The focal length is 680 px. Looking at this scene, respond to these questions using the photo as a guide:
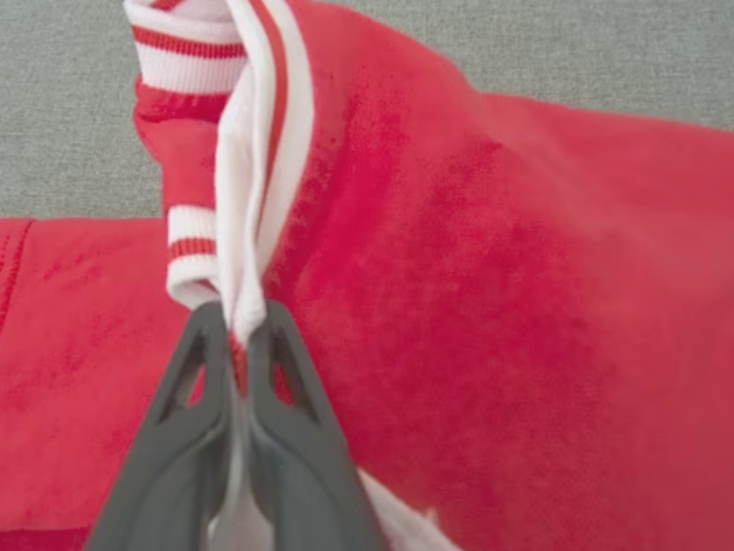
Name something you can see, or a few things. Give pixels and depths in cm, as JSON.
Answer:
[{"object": "folded garment", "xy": [618, 334], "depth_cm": 13.6}]

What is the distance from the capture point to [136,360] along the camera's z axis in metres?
0.164

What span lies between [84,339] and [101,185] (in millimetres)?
62

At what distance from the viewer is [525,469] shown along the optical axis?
0.130 m

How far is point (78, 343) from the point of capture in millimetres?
172

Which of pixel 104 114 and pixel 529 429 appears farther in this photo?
pixel 104 114

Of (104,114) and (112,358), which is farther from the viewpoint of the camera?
(104,114)

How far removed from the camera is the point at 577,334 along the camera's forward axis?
13.6 cm

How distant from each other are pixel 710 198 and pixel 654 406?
0.060m

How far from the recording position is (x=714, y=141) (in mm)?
178

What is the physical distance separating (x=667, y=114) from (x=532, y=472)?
129 mm

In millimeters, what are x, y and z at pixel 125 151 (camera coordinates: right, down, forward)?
(-82, -42, 218)

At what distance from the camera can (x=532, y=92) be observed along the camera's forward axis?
0.711 feet

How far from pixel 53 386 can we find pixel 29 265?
46 mm

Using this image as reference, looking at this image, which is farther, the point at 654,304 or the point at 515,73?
the point at 515,73

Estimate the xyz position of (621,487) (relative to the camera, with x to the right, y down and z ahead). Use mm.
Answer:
(44, 37, 128)

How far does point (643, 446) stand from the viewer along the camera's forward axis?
0.130 m

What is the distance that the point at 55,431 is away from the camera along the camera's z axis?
15.8 centimetres
